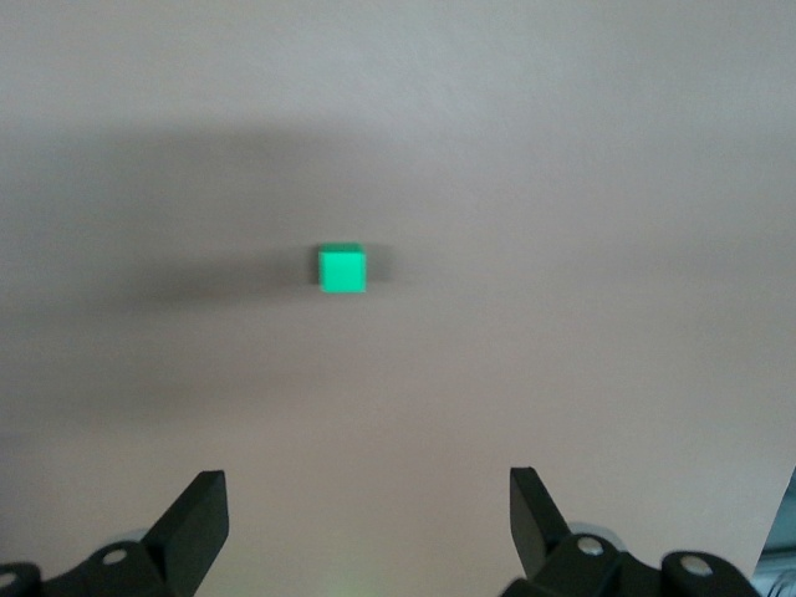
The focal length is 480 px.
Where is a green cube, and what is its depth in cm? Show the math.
Location: (343, 264)
Edge pixels: (320, 268), (365, 268)
Size in pixels = 365 − 320 = 45 px
Actual size ≈ 3.8 cm
Distance from the camera = focal length × actual size ÷ size in pixels = 480 × 3.8 ÷ 45 = 40.5 cm
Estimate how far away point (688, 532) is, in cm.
64.5
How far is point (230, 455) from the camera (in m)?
0.505
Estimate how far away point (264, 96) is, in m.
0.387
